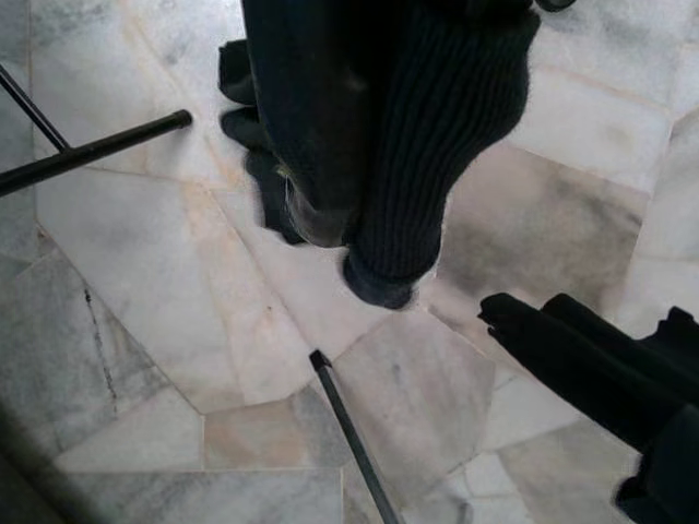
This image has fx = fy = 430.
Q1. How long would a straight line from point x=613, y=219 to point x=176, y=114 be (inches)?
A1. 26.2 inches.

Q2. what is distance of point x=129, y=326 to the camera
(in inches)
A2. 27.8 inches.

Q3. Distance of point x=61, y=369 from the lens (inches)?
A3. 28.5 inches.

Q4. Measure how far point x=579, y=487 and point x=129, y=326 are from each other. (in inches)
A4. 33.9 inches.

